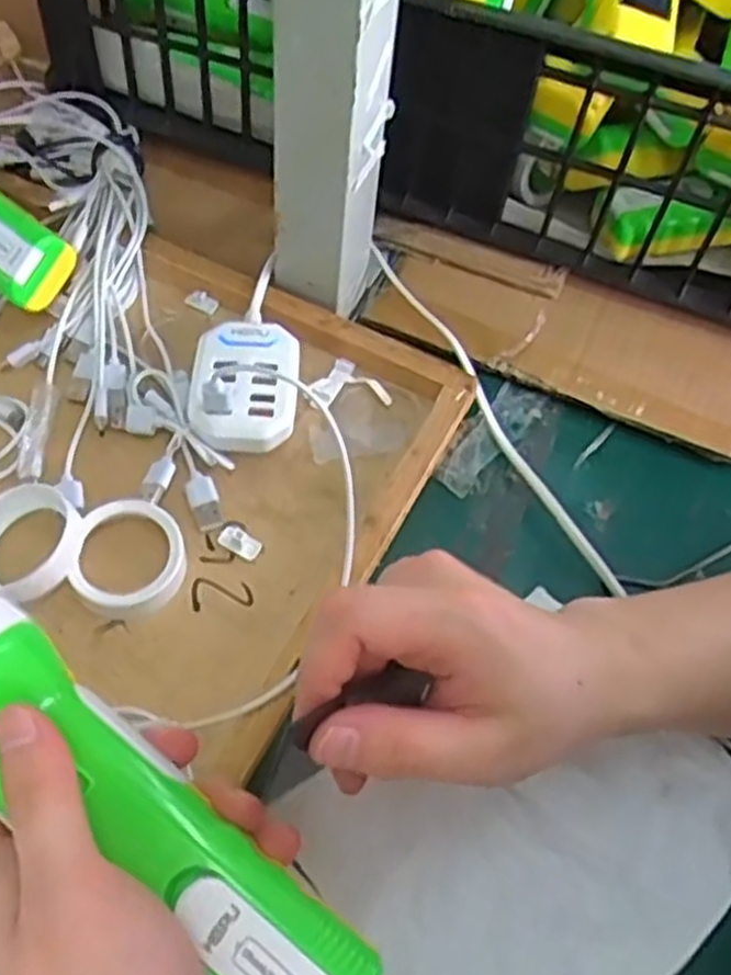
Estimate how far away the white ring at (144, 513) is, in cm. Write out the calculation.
Endpoints: (72, 562), (187, 561)
Actual size: about 5.2 cm
Apparent size = sqrt((187 - 72)^2 + (562 - 561)^2) = 115 px
Focal length: about 860 px
Distance from the camera = focal length * actual size / apparent size = 860 * 5.2 / 115 = 38.9 cm
